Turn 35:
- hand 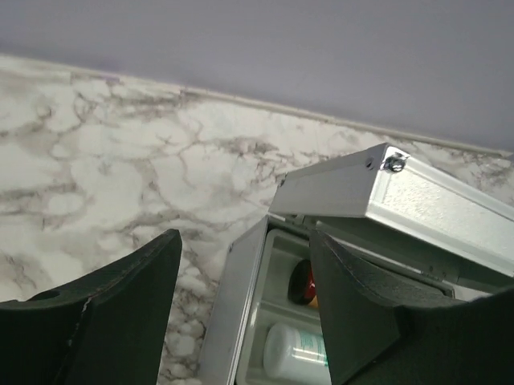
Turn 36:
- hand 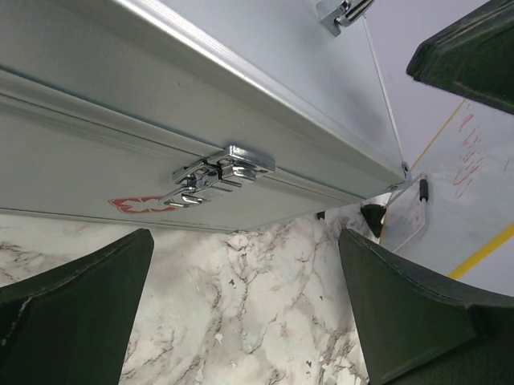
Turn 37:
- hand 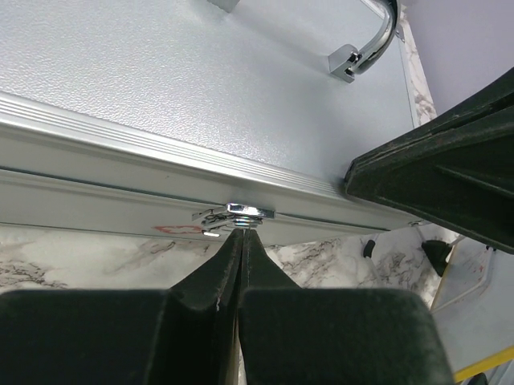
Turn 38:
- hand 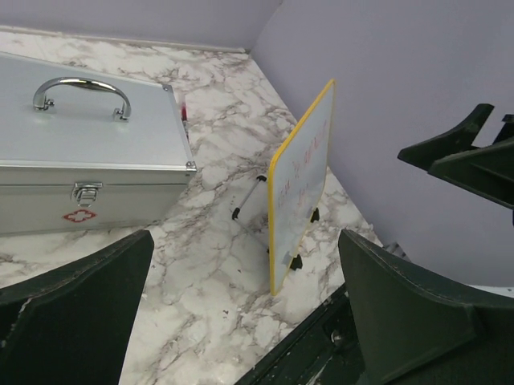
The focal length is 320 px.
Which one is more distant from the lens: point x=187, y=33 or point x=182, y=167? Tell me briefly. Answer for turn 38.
Looking at point x=187, y=33 and point x=182, y=167, the one further back is point x=187, y=33.
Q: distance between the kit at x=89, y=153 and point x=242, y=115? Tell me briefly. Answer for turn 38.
The kit at x=89, y=153 and point x=242, y=115 sit about 51.0 centimetres from each other.
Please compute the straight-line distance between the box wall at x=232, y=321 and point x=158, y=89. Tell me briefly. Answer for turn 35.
The estimated distance from point x=158, y=89 to the box wall at x=232, y=321 is 34.4 centimetres.
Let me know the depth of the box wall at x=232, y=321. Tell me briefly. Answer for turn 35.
The camera is separated from the box wall at x=232, y=321 by 28.4 centimetres.
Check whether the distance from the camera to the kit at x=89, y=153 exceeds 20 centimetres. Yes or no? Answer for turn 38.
yes
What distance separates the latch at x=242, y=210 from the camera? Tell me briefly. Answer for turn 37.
The latch at x=242, y=210 sits 14.8 centimetres from the camera.
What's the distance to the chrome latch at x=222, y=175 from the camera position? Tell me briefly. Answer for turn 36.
Seen from the camera, the chrome latch at x=222, y=175 lies at a depth of 13.0 centimetres.
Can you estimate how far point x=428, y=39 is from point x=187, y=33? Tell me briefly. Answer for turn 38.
Point x=187, y=33 and point x=428, y=39 are 58.9 centimetres apart.
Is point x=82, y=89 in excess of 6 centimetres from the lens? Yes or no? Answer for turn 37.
yes
